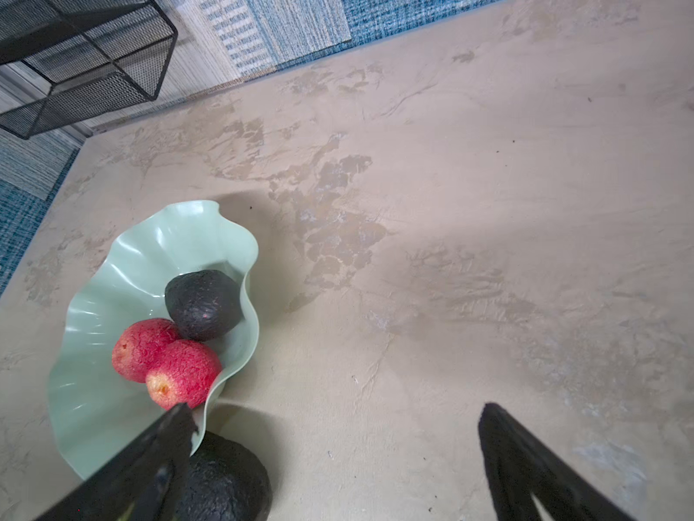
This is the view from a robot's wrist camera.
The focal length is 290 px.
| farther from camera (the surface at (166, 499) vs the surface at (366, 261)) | the surface at (366, 261) |
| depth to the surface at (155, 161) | 47.2 cm |
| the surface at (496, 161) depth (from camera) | 27.0 cm |
